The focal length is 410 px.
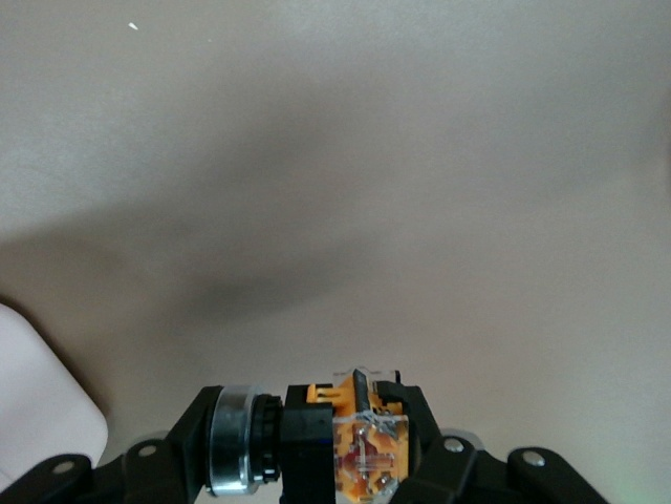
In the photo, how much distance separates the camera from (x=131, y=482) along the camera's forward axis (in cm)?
9.7

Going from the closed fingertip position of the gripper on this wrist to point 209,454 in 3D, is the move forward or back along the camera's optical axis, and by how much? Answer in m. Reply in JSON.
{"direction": "back", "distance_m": 0.039}

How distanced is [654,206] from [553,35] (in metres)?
0.146

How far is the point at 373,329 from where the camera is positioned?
34.3 cm

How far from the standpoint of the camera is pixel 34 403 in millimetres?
313

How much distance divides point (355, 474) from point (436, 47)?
0.232 meters

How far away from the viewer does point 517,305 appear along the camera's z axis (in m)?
0.329

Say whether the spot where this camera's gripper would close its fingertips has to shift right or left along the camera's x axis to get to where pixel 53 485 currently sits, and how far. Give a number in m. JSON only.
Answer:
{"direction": "left", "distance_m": 0.057}

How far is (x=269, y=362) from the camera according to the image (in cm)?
36.2

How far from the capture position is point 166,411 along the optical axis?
15.49 inches

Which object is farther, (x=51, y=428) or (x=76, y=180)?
(x=51, y=428)

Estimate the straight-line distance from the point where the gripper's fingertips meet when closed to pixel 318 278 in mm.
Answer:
162

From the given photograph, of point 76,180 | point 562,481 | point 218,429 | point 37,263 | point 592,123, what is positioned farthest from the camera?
point 37,263

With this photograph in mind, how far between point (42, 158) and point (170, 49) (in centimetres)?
12.2

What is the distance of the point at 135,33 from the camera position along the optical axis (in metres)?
0.242

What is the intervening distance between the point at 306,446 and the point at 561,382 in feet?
1.092

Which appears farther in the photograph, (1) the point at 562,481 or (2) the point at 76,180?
(2) the point at 76,180

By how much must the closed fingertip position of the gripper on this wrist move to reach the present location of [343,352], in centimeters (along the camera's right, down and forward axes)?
(1.6, 2.6, 19.1)

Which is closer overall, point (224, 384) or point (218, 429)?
point (218, 429)

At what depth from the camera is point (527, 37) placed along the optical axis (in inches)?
9.45

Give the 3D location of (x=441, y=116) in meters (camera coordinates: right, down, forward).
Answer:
(0.067, -0.089, 0.262)

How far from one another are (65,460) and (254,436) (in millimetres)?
50

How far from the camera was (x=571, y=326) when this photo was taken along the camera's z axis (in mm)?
338

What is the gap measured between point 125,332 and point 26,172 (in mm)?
145

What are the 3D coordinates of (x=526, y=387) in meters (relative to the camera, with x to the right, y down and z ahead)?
(0.174, 0.124, 0.372)

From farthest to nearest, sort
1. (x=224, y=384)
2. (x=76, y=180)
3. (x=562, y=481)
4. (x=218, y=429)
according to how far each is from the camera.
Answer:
1. (x=224, y=384)
2. (x=76, y=180)
3. (x=218, y=429)
4. (x=562, y=481)

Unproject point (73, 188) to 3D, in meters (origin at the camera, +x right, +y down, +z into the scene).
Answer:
(-0.190, -0.047, 0.289)
